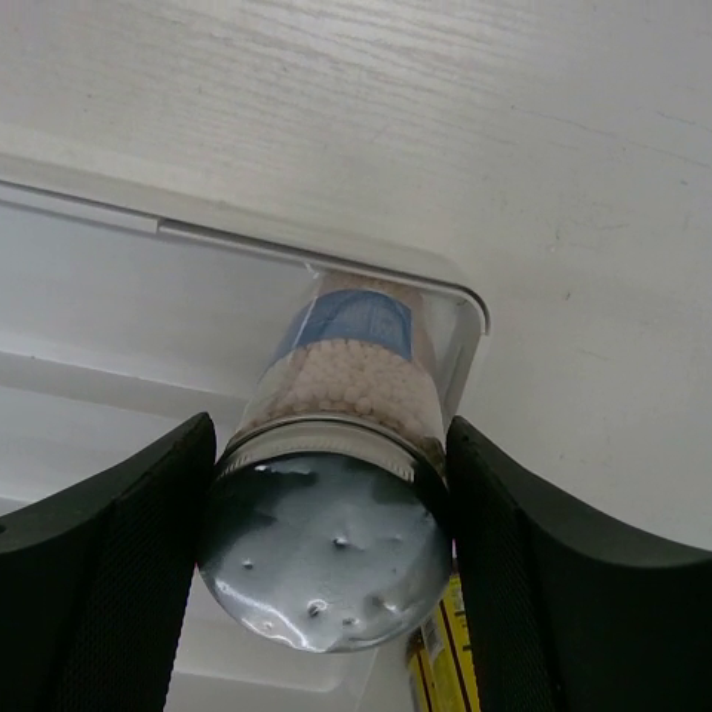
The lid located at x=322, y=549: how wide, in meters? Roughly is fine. 0.05 m, roughly.
